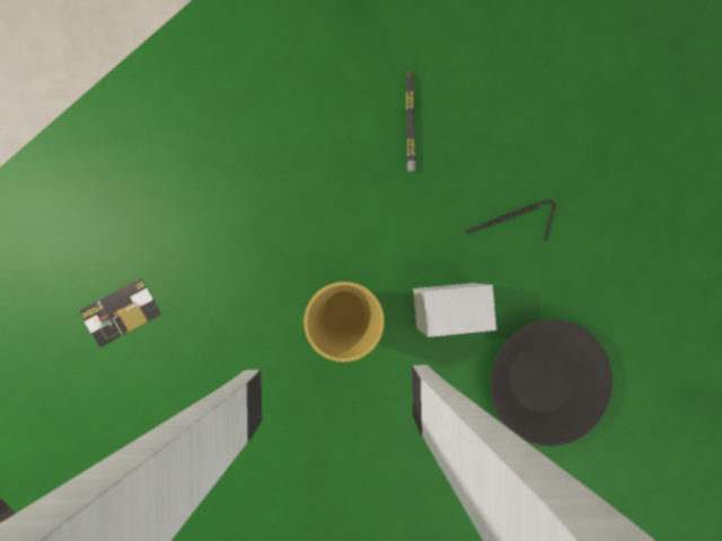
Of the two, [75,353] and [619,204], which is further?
[619,204]

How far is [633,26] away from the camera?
417 mm

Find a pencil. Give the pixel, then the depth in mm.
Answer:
(410, 123), 389 mm

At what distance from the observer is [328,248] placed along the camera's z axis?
0.392 metres

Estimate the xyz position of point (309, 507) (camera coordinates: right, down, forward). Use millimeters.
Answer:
(-68, 313, 389)

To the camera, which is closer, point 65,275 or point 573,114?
point 65,275

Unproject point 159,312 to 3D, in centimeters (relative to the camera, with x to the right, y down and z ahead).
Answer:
(-25.8, 5.4, 37.9)

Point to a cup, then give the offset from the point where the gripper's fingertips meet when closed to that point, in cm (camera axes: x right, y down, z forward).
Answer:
(343,321), offset (-1.2, 1.0, 25.0)

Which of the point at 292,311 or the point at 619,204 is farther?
the point at 619,204

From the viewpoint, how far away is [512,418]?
1.275ft

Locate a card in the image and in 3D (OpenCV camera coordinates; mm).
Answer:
[120, 312], at (-307, 54, 376)

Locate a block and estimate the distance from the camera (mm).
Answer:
(455, 309), 346 mm

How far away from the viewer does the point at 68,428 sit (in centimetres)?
37.3

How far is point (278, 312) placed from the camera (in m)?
0.388

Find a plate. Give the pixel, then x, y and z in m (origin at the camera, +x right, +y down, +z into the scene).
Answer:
(551,382), at (0.260, 0.154, 0.404)

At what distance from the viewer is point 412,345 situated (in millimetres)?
398

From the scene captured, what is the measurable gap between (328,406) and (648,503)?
471 mm

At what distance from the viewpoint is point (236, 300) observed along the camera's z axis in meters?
0.385

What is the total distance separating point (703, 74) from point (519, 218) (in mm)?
342

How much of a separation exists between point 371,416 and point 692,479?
468 mm

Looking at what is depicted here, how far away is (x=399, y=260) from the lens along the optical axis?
1.303 ft

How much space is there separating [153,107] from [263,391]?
394mm
